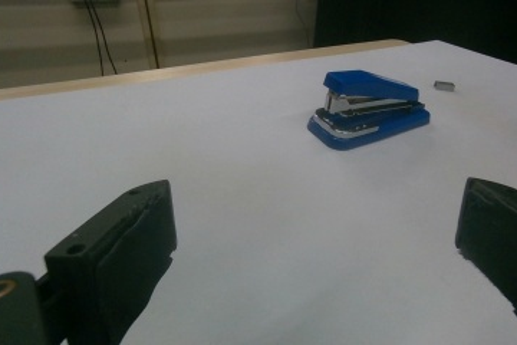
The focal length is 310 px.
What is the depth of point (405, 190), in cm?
24.5
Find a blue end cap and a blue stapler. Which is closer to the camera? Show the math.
Blue end cap: pixel (351, 82), depth: about 26.8 cm
Blue stapler: pixel (374, 109), depth: about 30.1 cm
Depths: 26.8 < 30.1
Closer to the camera: blue end cap
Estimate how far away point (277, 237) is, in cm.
20.0
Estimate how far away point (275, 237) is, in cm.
20.0
